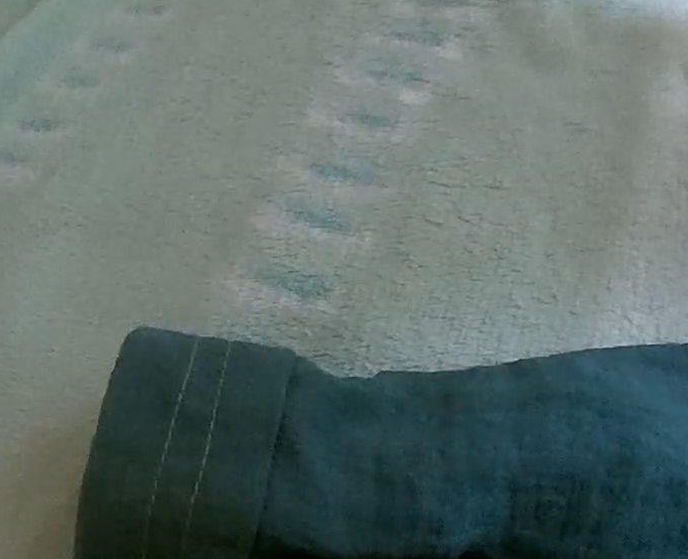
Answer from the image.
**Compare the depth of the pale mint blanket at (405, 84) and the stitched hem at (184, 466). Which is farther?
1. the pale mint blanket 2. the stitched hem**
1

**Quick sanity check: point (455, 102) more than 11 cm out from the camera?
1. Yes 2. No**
1

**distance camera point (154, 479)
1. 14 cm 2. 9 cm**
1

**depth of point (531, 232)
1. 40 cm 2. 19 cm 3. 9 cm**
2

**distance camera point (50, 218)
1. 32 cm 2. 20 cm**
2

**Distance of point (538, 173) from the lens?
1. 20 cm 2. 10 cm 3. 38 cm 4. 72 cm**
1

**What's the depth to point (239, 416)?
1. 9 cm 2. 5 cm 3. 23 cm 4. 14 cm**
4

